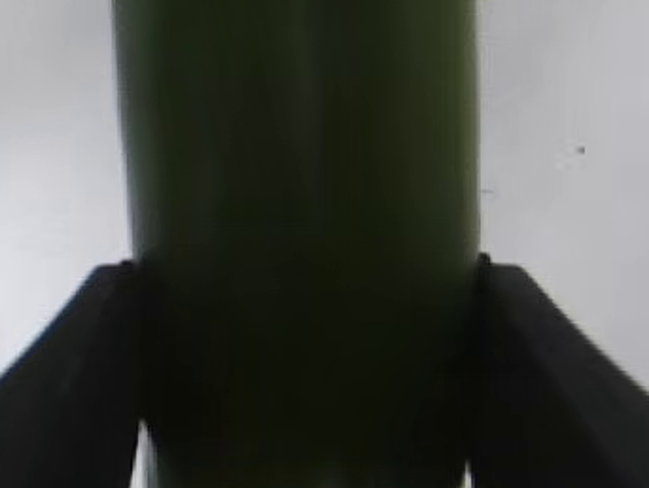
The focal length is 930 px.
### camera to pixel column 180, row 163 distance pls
About 103 millimetres

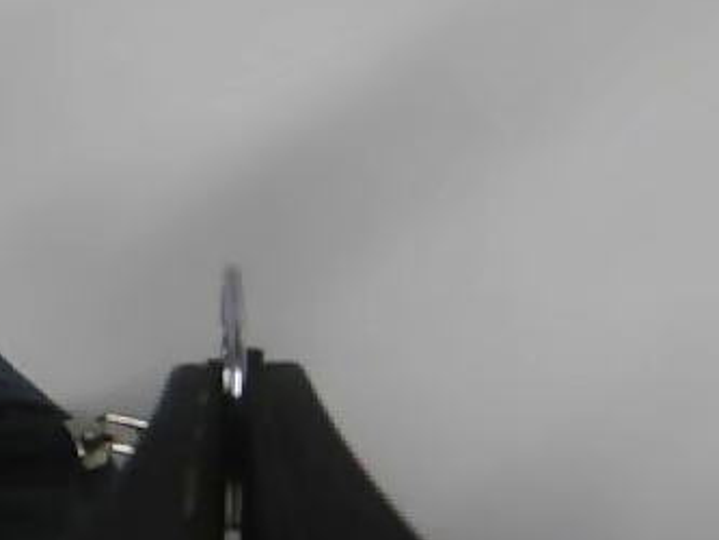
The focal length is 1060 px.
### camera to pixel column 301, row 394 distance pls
About 108 millimetres

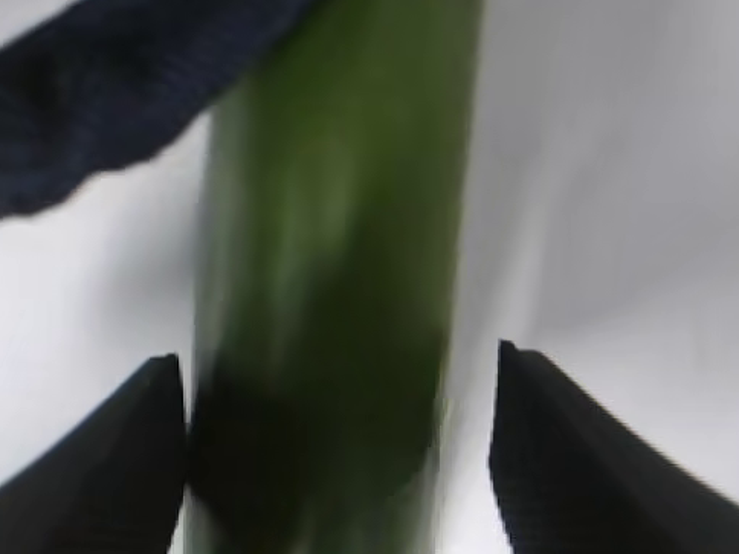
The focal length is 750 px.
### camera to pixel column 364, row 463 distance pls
About 112 millimetres

